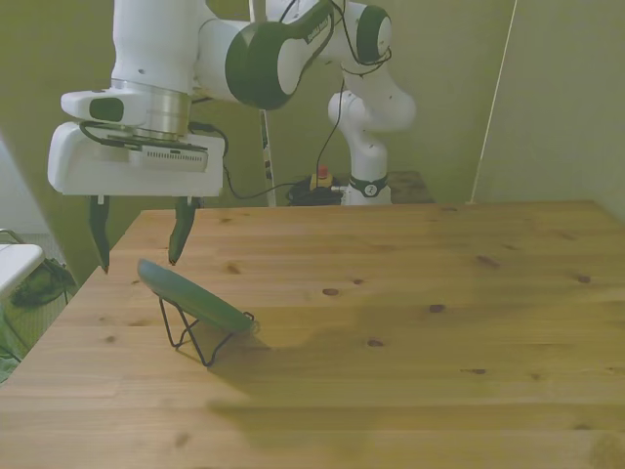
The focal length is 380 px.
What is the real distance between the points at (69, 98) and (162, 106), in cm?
8.6
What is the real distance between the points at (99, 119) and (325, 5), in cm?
35.1
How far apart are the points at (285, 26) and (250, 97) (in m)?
0.090
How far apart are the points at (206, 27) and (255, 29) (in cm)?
7.4
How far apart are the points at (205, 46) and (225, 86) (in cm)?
4.8
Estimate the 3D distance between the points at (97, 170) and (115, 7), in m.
0.169
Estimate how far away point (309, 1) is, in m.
0.539
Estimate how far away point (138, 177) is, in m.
0.443
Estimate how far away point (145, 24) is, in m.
0.384
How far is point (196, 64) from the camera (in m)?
0.459
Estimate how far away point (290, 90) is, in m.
0.465
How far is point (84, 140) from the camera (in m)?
0.393
